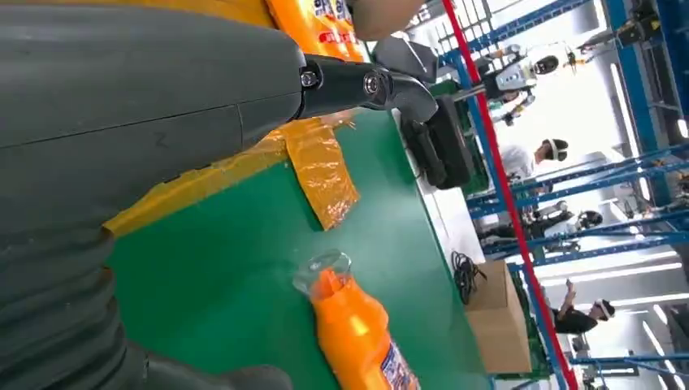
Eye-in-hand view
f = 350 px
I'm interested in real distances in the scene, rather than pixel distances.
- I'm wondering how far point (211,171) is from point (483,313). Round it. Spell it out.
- eighty-two centimetres
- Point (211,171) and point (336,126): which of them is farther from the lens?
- point (336,126)
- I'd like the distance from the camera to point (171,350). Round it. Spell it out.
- twenty-four centimetres
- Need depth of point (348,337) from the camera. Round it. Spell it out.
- thirty-five centimetres
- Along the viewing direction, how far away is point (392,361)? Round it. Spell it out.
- thirty-nine centimetres
